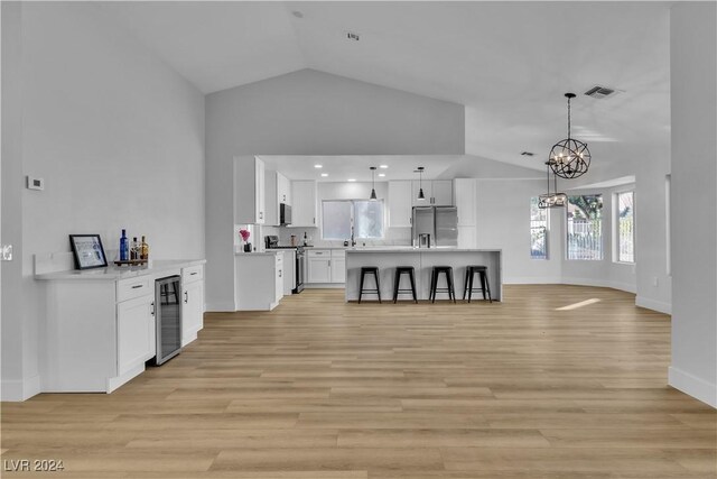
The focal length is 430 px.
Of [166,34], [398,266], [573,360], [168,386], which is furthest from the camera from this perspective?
[398,266]

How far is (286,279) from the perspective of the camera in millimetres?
8461

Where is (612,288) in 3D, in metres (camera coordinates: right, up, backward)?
(5.24, -1.02, -8.82)

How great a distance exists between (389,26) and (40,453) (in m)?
4.63

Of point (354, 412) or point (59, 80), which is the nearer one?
point (354, 412)

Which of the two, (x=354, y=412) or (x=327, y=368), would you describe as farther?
(x=327, y=368)

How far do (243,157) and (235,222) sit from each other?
1.00 meters

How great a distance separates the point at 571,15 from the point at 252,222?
483 centimetres

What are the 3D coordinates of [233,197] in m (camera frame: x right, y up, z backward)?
(-1.88, 0.62, -6.42)

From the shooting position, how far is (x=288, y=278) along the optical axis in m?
8.52

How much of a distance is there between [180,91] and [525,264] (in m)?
8.02

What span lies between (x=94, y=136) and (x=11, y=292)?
1515 mm

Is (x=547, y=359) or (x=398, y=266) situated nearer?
(x=547, y=359)

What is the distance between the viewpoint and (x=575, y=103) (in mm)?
5449

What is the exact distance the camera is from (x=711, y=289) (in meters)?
2.74

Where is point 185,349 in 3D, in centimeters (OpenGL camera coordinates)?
(-172, -109, -425)

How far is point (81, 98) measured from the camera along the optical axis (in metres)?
3.57

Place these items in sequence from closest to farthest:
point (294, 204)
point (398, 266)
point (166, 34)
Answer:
point (166, 34) < point (398, 266) < point (294, 204)

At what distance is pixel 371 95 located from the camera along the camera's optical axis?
637cm

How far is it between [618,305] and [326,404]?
586 centimetres

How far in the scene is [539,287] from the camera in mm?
9180

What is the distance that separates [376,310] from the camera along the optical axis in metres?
6.41

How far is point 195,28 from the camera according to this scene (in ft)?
15.4
